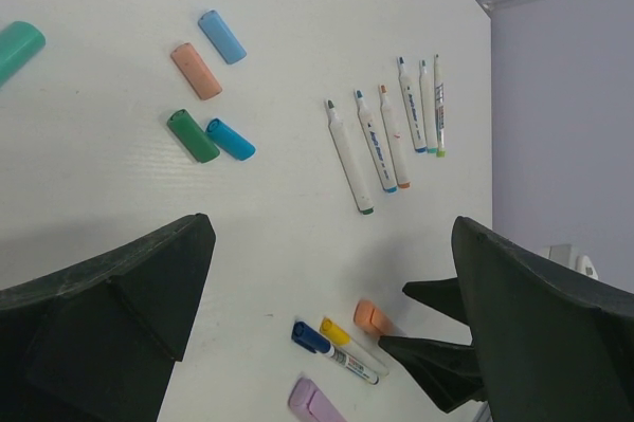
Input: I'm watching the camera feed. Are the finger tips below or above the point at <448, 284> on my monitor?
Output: Above.
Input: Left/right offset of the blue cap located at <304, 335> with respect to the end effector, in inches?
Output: Left: 0.9in.
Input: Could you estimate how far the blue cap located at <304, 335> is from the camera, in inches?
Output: Approximately 11.7in.
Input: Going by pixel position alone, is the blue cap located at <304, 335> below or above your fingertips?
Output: Below.
